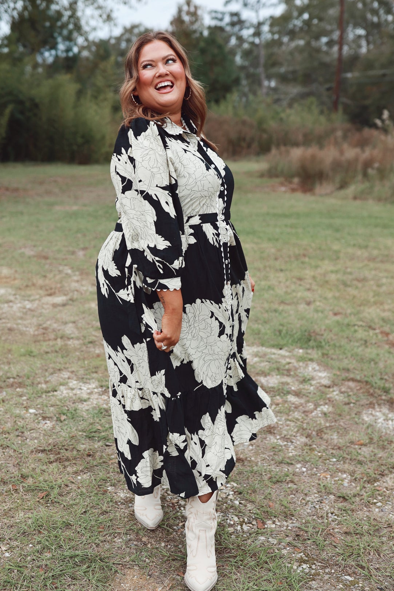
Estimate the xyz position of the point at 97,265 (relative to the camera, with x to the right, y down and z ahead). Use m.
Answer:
(-0.29, -0.09, 1.69)

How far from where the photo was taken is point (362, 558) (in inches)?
69.8

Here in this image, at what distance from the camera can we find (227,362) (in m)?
1.71

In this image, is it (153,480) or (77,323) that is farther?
(77,323)

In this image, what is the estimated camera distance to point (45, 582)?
161 centimetres

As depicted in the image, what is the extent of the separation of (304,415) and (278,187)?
360 inches

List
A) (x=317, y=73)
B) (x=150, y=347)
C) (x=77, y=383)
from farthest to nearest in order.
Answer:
(x=317, y=73) > (x=77, y=383) > (x=150, y=347)

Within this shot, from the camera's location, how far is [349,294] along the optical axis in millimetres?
4477

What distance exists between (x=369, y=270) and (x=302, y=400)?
2736 millimetres

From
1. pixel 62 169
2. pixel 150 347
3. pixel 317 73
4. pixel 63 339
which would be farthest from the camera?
pixel 317 73

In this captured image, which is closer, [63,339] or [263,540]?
[263,540]

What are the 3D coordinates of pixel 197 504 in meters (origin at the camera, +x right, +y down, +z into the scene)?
(0.00, 0.59, 1.67)

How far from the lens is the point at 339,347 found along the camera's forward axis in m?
3.46

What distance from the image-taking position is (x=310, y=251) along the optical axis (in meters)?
5.89

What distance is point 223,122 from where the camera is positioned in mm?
18288

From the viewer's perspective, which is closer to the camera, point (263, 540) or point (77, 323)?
point (263, 540)

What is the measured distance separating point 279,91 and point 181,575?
40.0 metres

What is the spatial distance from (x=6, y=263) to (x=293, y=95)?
3385 centimetres

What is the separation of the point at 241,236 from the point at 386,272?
190cm

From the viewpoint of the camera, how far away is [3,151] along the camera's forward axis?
52.2 feet

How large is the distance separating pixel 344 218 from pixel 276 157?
533 cm

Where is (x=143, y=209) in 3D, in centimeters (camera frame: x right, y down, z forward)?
(-13, -22, 145)

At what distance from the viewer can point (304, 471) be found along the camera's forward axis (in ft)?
7.33
